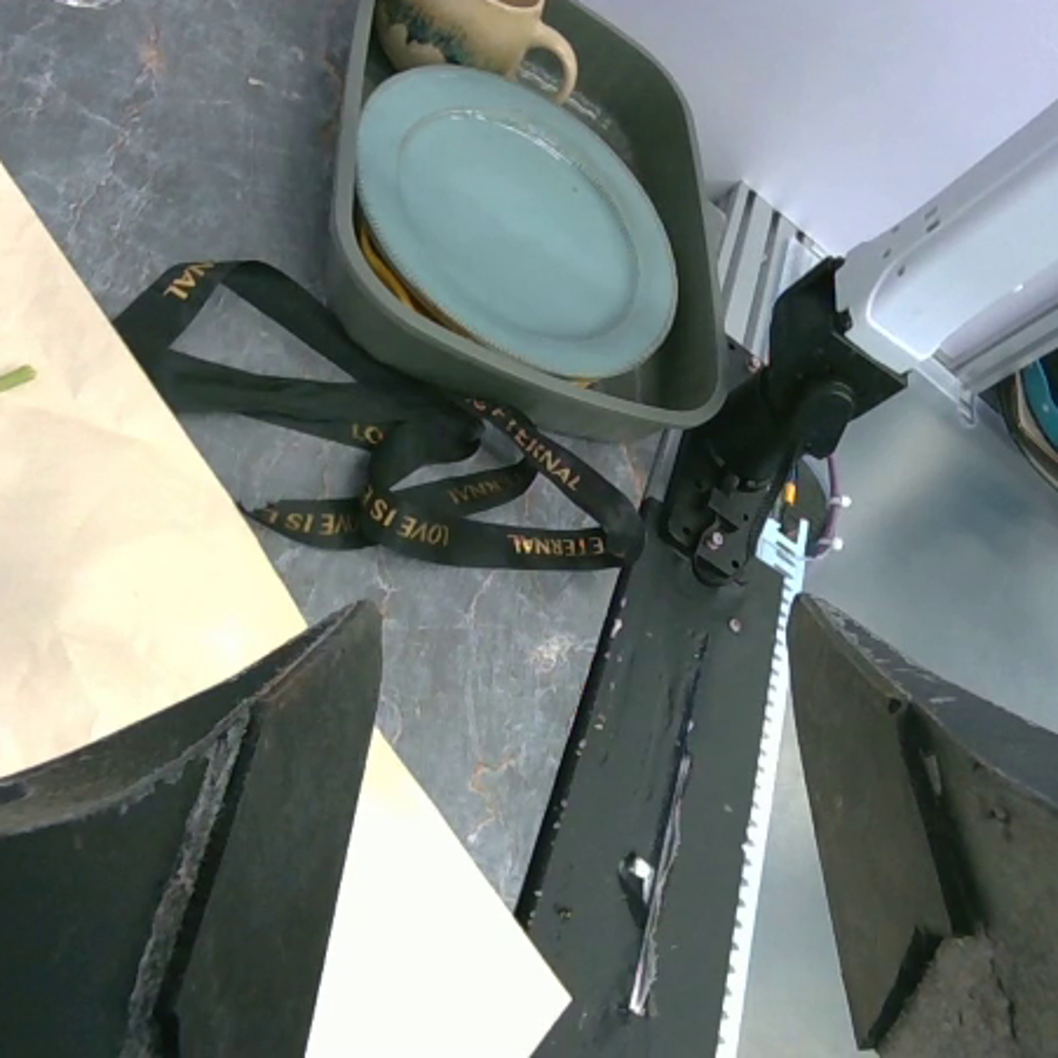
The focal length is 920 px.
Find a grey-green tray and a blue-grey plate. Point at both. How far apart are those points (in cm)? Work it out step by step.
Grey-green tray: at (629, 102), depth: about 71.0 cm
Blue-grey plate: at (498, 202), depth: about 55.8 cm
Gap across the image: about 15.4 cm
Depth gap = 71.0 - 55.8 = 15.2 cm
Straight-line distance = sqrt(gap across the image^2 + depth gap^2) = sqrt(15.4^2 + 15.2^2) = 21.6 cm
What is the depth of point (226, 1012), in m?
0.086
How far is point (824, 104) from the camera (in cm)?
75.3
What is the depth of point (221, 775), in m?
0.084
